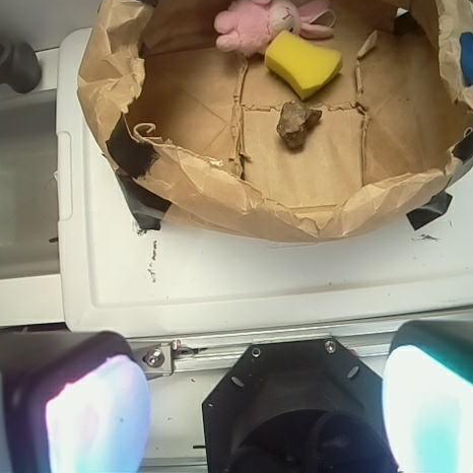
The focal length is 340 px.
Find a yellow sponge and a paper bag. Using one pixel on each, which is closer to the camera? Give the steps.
Yellow sponge: at (307, 66), depth: about 26.1 cm
Paper bag: at (181, 112), depth: about 29.0 cm
Comparison: 26.1 < 29.0
Closer to the camera: yellow sponge
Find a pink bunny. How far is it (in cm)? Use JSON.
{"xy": [251, 23], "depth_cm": 26.0}
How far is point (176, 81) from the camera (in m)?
0.293
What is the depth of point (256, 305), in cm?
27.6
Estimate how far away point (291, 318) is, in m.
0.274
